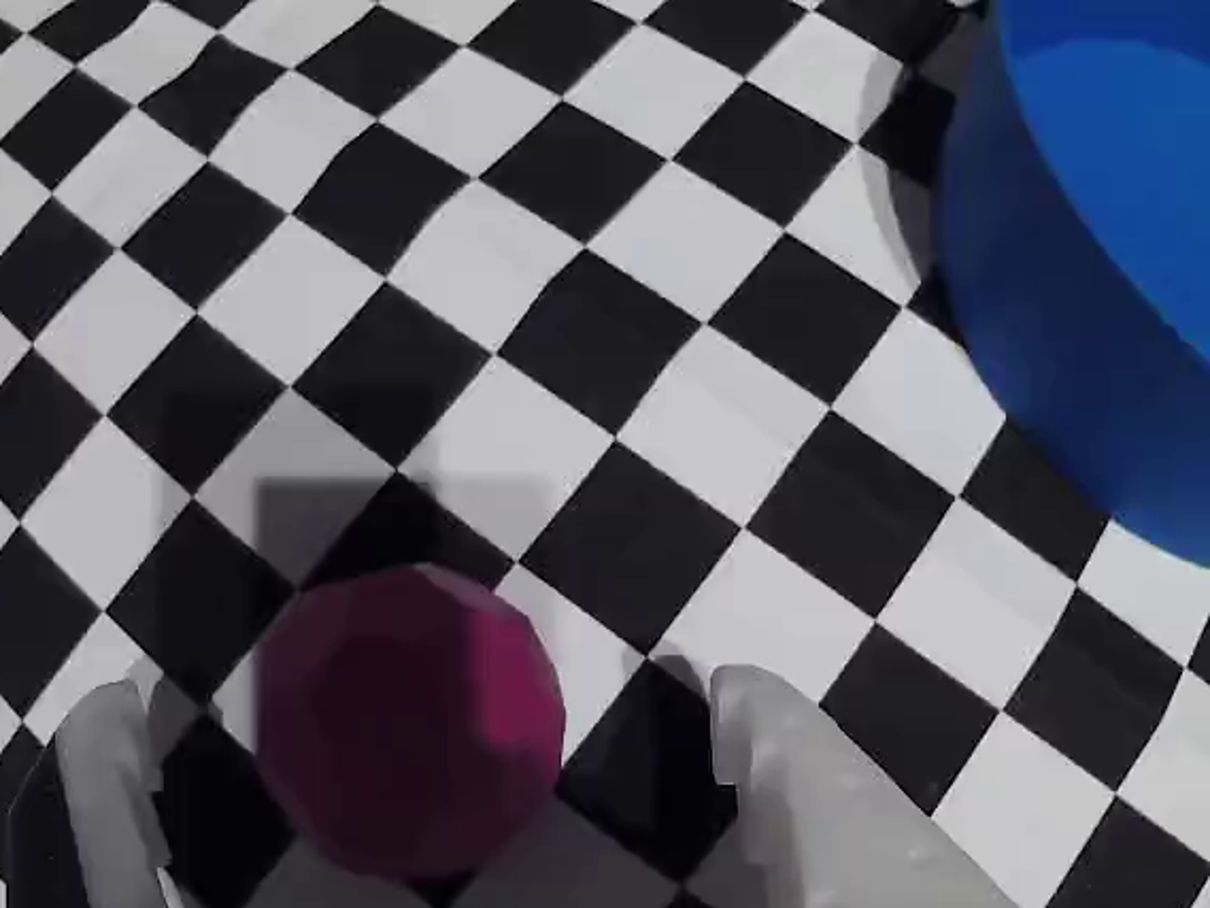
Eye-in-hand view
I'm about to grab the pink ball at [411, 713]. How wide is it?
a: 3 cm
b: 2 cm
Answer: a: 3 cm
